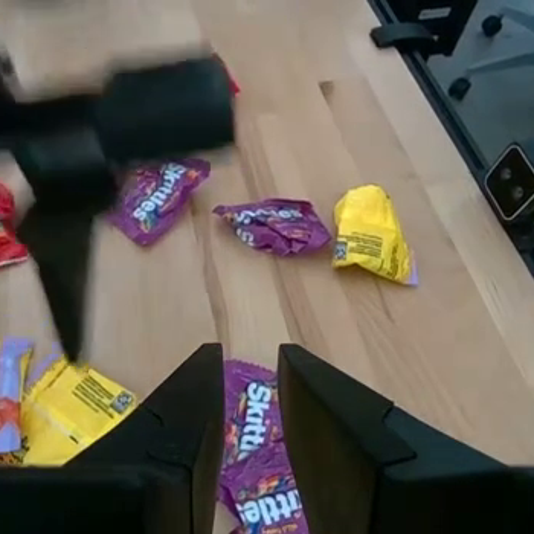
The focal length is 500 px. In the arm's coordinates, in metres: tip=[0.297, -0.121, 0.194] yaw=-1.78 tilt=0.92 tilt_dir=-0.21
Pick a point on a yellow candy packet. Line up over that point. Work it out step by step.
Yellow candy packet: at (371, 244)
Where the gripper would land: (235, 500)
Offset right in the image ≈ 0.098 m
Offset up in the image ≈ 0.162 m
Image right, in the arm's axes = (cos(yaw), sin(yaw)) = (cos(-1.78), sin(-1.78)) = (-0.208, -0.978)
Image up, in the arm's axes = (-sin(yaw), cos(yaw)) = (0.978, -0.208)
Move = offset right × image right + offset up × image up = 0.098 × (-0.208, -0.978) + 0.162 × (0.978, -0.208) = (0.138, -0.130) m
Target = tip + move = (0.297, -0.121) + (0.138, -0.130) = (0.435, -0.251) m
Length of the move = √(0.138² + (-0.130)²) = 0.190 m
Lined up to begin with (within 0.02 m)? 0.190 ≥ 0.02, so no
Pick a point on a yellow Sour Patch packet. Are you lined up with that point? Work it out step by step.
Yellow Sour Patch packet: at (77, 405)
Where the gripper would land: (235, 500)
Offset right in the image ≈ -0.094 m
Offset up in the image ≈ 0.055 m
Image right, in the arm's axes = (cos(yaw), sin(yaw)) = (cos(-1.78), sin(-1.78)) = (-0.208, -0.978)
Image up, in the arm's axes = (-sin(yaw), cos(yaw)) = (0.978, -0.208)
Move = offset right × image right + offset up × image up = -0.094 × (-0.208, -0.978) + 0.055 × (0.978, -0.208) = (0.073, 0.080) m
Target = tip + move = (0.297, -0.121) + (0.073, 0.080) = (0.370, -0.041) m
Length of the move = √(0.073² + 0.080²) = 0.108 m
Lined up (within 0.02 m)? 0.108 ≥ 0.02, so no
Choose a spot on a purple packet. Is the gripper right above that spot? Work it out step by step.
Purple packet: at (276, 223)
Where the gripper would land: (235, 500)
Offset right in the image ≈ 0.035 m
Offset up in the image ≈ 0.186 m
Image right, in the arm's axes = (cos(yaw), sin(yaw)) = (cos(-1.78), sin(-1.78)) = (-0.208, -0.978)
Image up, in the arm's axes = (-sin(yaw), cos(yaw)) = (0.978, -0.208)
Move = offset right × image right + offset up × image up = 0.035 × (-0.208, -0.978) + 0.186 × (0.978, -0.208) = (0.175, -0.073) m
Target = tip + move = (0.297, -0.121) + (0.175, -0.073) = (0.472, -0.194) m
Length of the move = √(0.175² + (-0.073)²) = 0.190 m
Lined up (within 0.02 m)? 0.190 ≥ 0.02, so no
